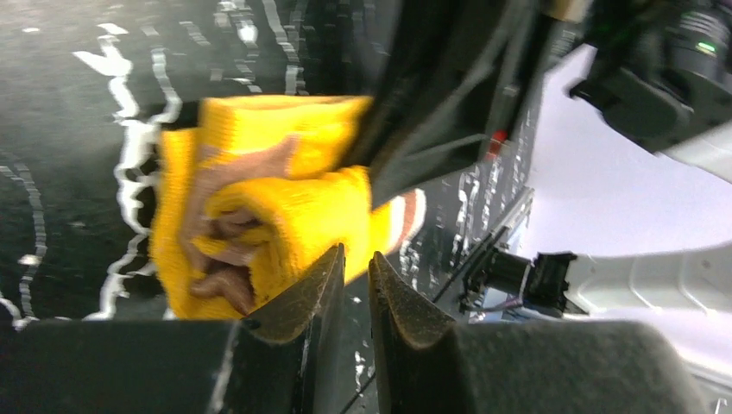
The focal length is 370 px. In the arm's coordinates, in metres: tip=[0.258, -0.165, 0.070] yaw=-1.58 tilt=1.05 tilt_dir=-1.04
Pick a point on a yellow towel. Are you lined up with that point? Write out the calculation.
Yellow towel: at (257, 204)
Going straight down, the gripper lands at: (252, 222)
Offset right in the picture ~ -0.024 m
Offset up in the picture ~ 0.026 m
Picture right, in the arm's axes = (cos(yaw), sin(yaw)) = (cos(-1.58), sin(-1.58)) = (-0.009, -1.000)
Picture up, in the arm's axes = (-sin(yaw), cos(yaw)) = (1.000, -0.009)
Move = offset right * picture right + offset up * picture up = -0.024 * (-0.009, -1.000) + 0.026 * (1.000, -0.009) = (0.026, 0.024) m
Goal = tip + move = (0.258, -0.165) + (0.026, 0.024) = (0.284, -0.141) m
Length of the move = sqrt(0.026**2 + 0.024**2) = 0.035 m
Lined up (within 0.02 m)? 0.035 >= 0.02, so no
